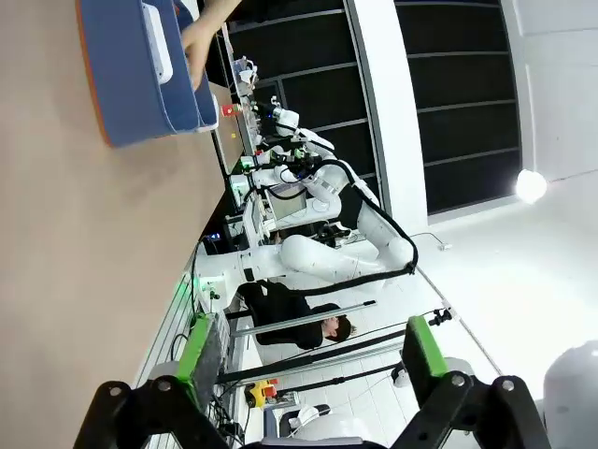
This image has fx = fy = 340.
What's nearer the camera in this picture, the surface at (159, 103) or the surface at (448, 224)? Answer in JSON.

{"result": "surface at (159, 103)"}

Calculate the distance from the surface at (219, 287) to the surface at (159, 103). I need it in m. Answer in JSON.

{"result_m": 0.76}

Does the surface at (150, 61) appear closer to the camera than the surface at (509, 195) in this picture? Answer in JSON.

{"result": true}

distance the surface at (381, 57) and the surface at (448, 224)
I need it in m. Answer in JSON.

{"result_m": 2.06}

What depth would a depth sensor at the camera report for the surface at (381, 57) (m)? Answer in JSON.

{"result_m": 3.19}

What's the distance from my viewpoint to the surface at (219, 287) (m)? Answer in JSON.

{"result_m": 1.04}

Estimate the camera's range to the surface at (425, 48). I need it in m. Answer in JSON.

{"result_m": 3.18}

